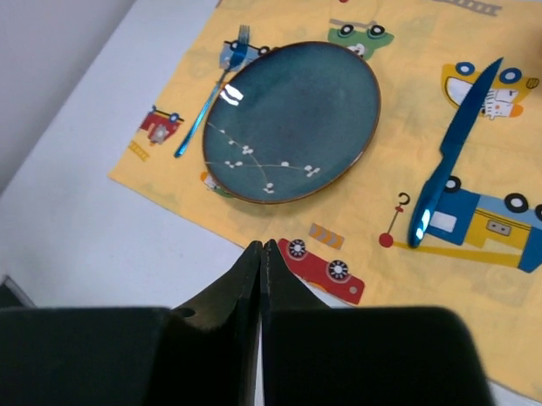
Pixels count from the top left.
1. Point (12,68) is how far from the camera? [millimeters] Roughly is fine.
590
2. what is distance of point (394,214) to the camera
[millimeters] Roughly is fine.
325
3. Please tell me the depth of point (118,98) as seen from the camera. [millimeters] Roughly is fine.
584
